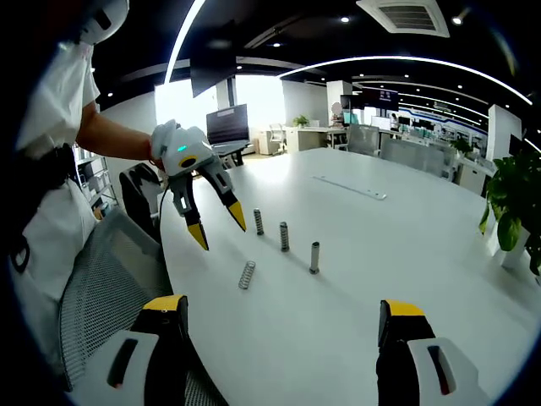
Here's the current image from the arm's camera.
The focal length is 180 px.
what is distance of the bare pin @ (314, 258) to the camera
Tell me briefly.
Somewhere near 0.266 m.
Please compute the straight-line distance between the loose spring @ (246, 274) and the bare pin @ (314, 258). Tell me briefly.
Just about 0.115 m.
Compute the depth difference, the spot at (215, 223) minus the loose spring @ (246, 274). Tell me briefly.
Depth difference is 0.155 m.
